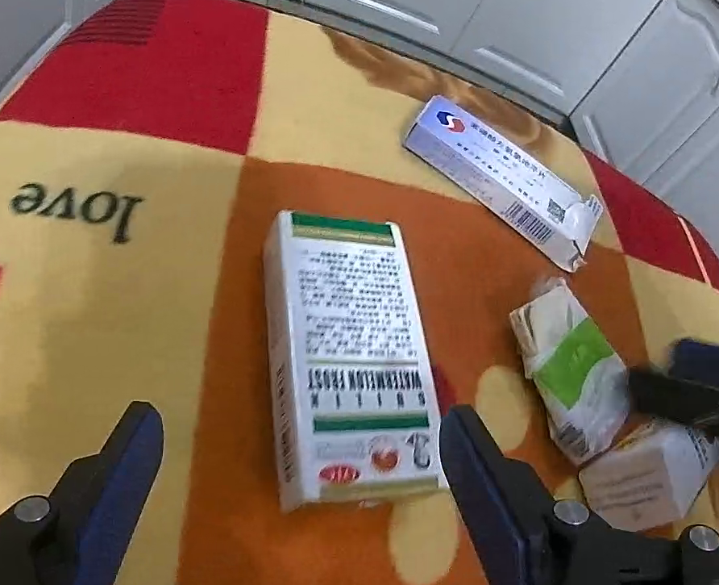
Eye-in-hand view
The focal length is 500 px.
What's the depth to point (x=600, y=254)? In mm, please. 295
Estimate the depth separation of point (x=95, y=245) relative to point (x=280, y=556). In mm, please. 27
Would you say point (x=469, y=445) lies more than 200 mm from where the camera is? no
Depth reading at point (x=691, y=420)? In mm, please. 132
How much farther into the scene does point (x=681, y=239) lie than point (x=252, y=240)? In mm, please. 174
